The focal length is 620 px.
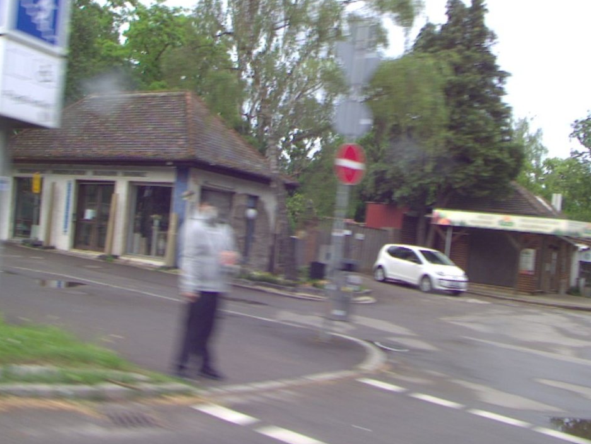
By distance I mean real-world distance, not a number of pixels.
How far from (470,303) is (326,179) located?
640 centimetres

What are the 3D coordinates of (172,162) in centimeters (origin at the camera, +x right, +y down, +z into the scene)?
(-368, -169, 1866)

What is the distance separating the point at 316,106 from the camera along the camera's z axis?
17.1m

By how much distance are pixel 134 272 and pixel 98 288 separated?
5328 millimetres

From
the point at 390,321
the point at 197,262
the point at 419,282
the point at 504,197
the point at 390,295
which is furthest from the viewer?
the point at 504,197

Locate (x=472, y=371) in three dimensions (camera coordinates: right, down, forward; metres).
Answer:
(2.52, 2.05, 8.81)

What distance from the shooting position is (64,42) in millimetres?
6417

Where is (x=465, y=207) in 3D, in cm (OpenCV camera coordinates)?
(742, -59, 2711)

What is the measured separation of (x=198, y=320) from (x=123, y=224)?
1488 cm

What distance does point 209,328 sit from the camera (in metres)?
6.11

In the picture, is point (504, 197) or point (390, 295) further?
point (504, 197)

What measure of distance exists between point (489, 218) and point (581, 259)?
1723cm

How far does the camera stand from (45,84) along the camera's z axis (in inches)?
246

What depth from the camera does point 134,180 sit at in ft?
65.5

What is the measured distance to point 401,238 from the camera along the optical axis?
2682 cm

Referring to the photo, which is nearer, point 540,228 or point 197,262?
point 197,262

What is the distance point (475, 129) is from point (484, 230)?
466 cm

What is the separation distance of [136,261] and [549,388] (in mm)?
14255

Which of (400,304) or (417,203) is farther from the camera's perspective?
(417,203)

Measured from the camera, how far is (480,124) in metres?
24.4

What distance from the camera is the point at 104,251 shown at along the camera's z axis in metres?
20.9

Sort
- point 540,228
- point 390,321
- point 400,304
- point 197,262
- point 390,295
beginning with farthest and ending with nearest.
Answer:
point 540,228 > point 390,295 > point 400,304 > point 390,321 > point 197,262

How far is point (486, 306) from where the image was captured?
19.0 meters
